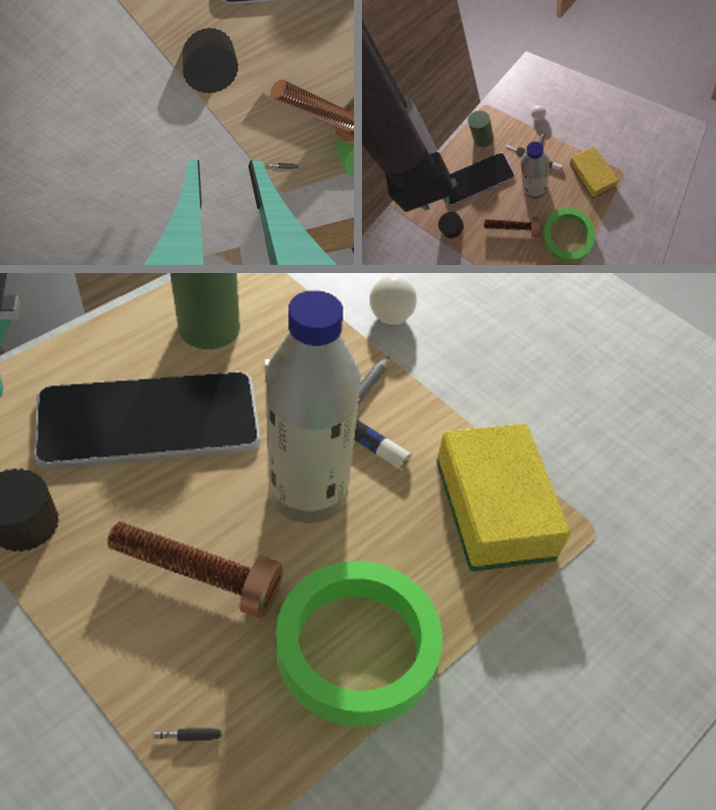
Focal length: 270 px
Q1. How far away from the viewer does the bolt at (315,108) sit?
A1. Approximately 25.0 centimetres.

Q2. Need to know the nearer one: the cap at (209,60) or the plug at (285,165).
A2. The cap is nearer the lens.

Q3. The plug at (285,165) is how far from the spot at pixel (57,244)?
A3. The distance is about 47.6 centimetres.

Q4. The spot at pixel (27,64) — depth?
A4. It's about 25.4 centimetres away.

